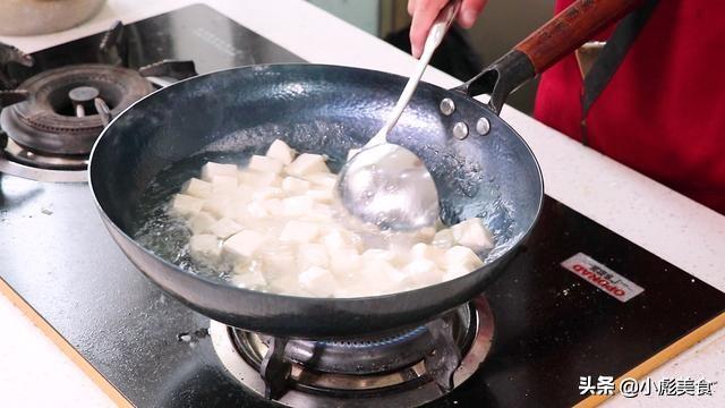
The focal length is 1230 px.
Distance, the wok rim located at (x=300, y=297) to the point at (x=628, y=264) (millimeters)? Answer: They're about 391 mm apart.
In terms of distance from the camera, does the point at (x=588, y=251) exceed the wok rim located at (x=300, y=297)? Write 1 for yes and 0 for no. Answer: 1
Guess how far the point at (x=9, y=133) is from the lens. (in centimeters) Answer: Close to 120.8 cm.
